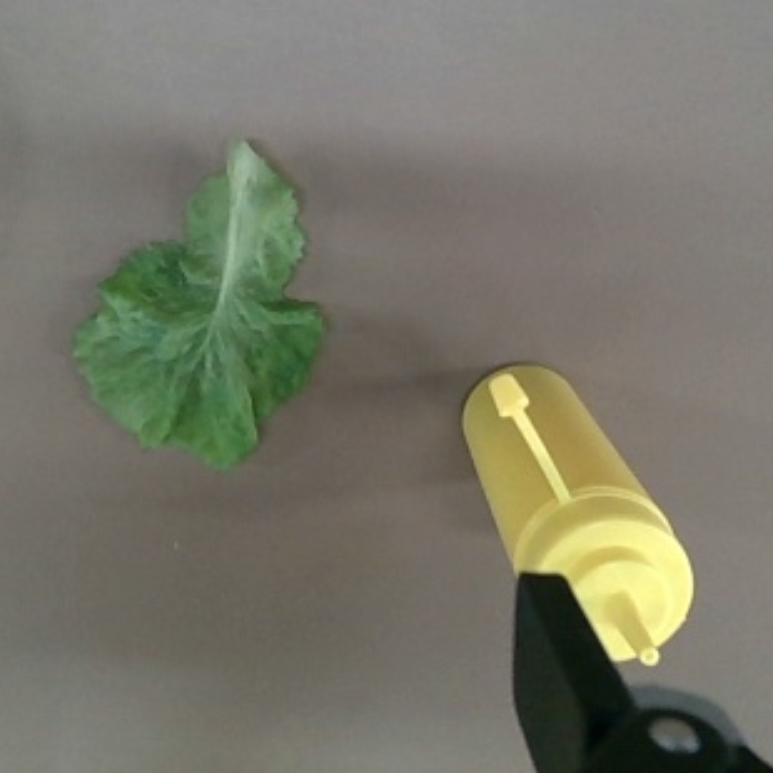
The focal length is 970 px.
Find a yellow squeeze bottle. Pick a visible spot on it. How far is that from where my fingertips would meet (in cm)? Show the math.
Where the fingertips would meet: pixel (241, 594), depth ~ 16.4 cm
Yellow squeeze bottle: pixel (574, 512), depth ~ 36.1 cm
Ahead = object depth - fingertip depth = 36.1 - 16.4 = 19.7 cm
Right of the fingertips ~ 11.2 cm
Down from the fingertips ~ 4.1 cm
Distance = sqrt(ahead**2 + right**2 + down**2) = sqrt(19.7**2 + 11.2**2 + 4.1**2) = 23.0 cm
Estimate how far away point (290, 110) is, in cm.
47.8
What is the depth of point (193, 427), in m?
0.500
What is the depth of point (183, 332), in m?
0.483
